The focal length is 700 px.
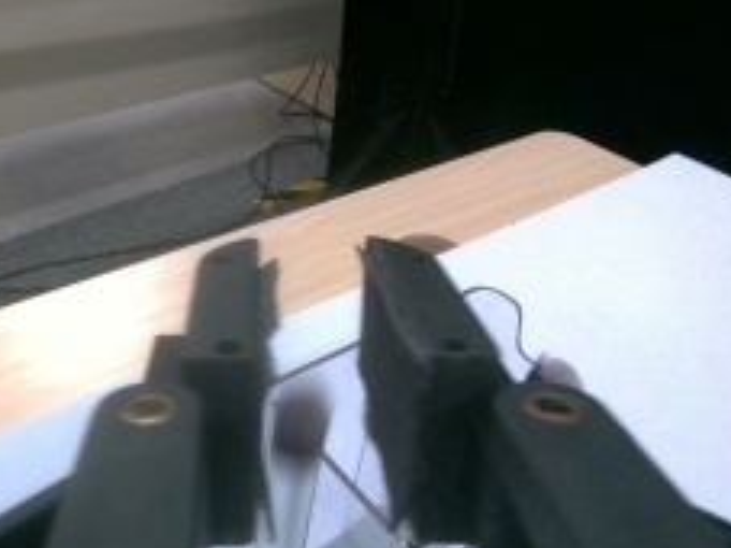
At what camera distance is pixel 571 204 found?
49.7cm

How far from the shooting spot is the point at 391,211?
0.493 meters

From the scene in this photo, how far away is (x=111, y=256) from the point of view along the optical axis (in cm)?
147.6

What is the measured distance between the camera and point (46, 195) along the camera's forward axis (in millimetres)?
1549

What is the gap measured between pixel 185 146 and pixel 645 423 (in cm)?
163.7

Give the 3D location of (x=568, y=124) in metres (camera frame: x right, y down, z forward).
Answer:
(0.353, -0.268, 1.316)

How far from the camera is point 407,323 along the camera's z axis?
8.5 cm

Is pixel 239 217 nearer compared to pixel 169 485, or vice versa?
pixel 169 485

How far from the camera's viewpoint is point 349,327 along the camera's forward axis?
1.162 feet

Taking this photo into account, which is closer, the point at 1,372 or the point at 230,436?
the point at 230,436

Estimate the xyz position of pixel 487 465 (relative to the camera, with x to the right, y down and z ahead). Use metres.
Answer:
(0.012, 0.020, 0.078)

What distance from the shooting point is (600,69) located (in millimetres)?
1233

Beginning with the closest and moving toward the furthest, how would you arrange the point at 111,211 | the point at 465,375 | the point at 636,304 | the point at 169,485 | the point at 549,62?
1. the point at 169,485
2. the point at 465,375
3. the point at 636,304
4. the point at 549,62
5. the point at 111,211

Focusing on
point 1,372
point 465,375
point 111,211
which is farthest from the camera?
point 111,211

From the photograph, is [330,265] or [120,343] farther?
[330,265]

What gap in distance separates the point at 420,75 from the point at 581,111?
13.29 inches

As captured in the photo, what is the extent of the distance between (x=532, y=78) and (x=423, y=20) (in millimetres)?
237

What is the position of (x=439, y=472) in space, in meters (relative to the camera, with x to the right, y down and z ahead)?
(0.008, 0.022, 0.082)

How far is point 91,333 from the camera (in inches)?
13.65

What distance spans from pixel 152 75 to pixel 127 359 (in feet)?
4.194

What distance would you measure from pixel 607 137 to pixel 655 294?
0.915 meters

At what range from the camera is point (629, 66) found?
1.194 m

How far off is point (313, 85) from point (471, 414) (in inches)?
77.18
